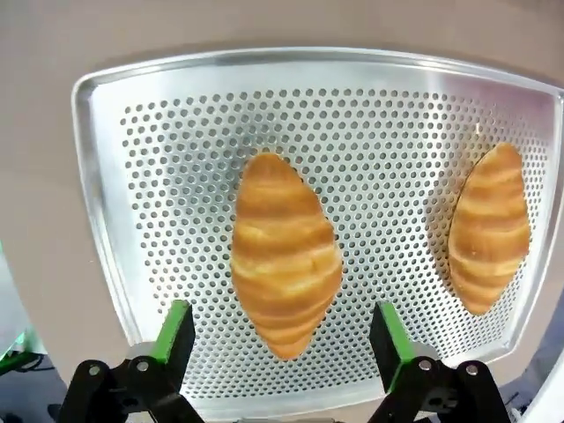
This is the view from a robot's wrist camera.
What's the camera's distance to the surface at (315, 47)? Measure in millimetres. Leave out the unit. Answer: 177
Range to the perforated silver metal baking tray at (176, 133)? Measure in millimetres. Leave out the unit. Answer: 184
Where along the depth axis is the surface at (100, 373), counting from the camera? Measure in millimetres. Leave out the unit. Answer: 77
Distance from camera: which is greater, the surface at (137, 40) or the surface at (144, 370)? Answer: surface at (137, 40)
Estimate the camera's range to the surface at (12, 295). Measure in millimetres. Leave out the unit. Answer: 308
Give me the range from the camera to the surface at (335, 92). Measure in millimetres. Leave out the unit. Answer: 189
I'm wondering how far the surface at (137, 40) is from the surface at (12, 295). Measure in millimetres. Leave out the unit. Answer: 375
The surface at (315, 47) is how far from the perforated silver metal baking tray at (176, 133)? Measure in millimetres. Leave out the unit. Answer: 100
